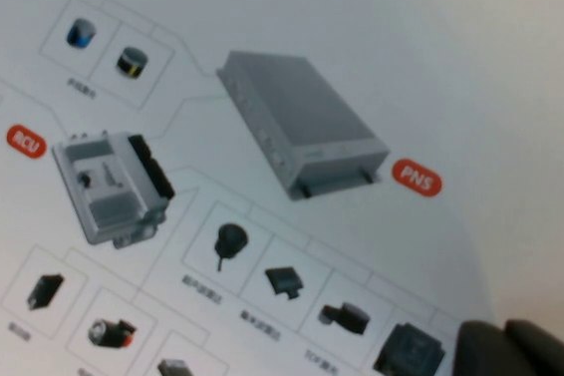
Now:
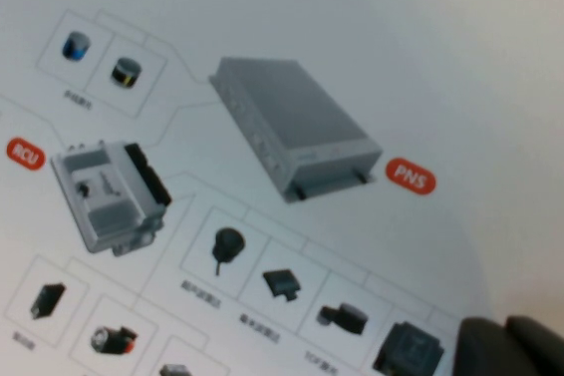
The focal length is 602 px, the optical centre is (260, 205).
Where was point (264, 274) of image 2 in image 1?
[267, 271]
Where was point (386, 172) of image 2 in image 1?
[392, 172]
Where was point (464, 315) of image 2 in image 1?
[465, 318]
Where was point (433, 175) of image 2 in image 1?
[440, 177]
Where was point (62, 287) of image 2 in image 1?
[60, 278]
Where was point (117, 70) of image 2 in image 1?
[122, 59]
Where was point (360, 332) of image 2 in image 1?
[361, 332]
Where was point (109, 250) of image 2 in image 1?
[109, 242]
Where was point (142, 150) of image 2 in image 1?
[146, 141]
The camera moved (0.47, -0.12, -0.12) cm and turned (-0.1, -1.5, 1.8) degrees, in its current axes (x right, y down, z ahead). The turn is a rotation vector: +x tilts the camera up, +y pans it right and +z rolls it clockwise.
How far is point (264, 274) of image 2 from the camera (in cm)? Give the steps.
Same point in image 1: (267, 271)
Lens distortion: small
Corrected for the turn = (267, 271) rotated by (0.1, 1.5, -1.8) degrees = (285, 269)
Shift in x = 285 - 264 = 21 px
Pixels from centre = 285 - 260 = 25 px
Depth = (focal length × move right - pixels from centre × move ahead) / shift = (602 × 0.47 - 25 × (-0.12)) / 21 = (282.94 - (-3)) / 21 = 285.94 / 21 = 13.6 cm
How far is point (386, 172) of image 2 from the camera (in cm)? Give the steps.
Same point in image 1: (392, 172)
Lens distortion: small
Corrected for the turn = (392, 172) rotated by (0.1, 1.5, -1.8) degrees = (408, 166)
Shift in x = 408 - 386 = 22 px
Pixels from centre = 408 - 260 = 148 px
Depth = (focal length × move right - pixels from centre × move ahead) / shift = (602 × 0.47 - 148 × (-0.12)) / 22 = (282.94 - (-17.76)) / 22 = 300.7 / 22 = 13.7 cm
